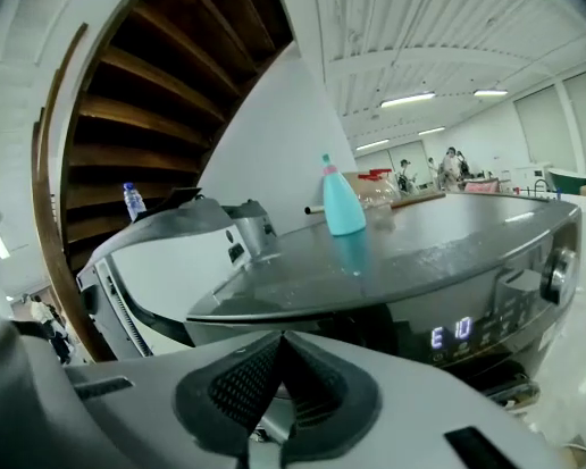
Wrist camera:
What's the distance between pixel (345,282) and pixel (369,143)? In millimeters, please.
Roughly 5878 millimeters
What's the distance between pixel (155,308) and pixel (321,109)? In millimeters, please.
Roughly 1885 millimeters
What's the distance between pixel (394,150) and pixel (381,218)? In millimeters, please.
Roughly 5856 millimeters
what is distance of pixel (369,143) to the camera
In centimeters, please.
Roughly 474.6 centimeters
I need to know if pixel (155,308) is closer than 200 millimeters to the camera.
No
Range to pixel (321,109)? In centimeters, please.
Roughly 144.1 centimeters
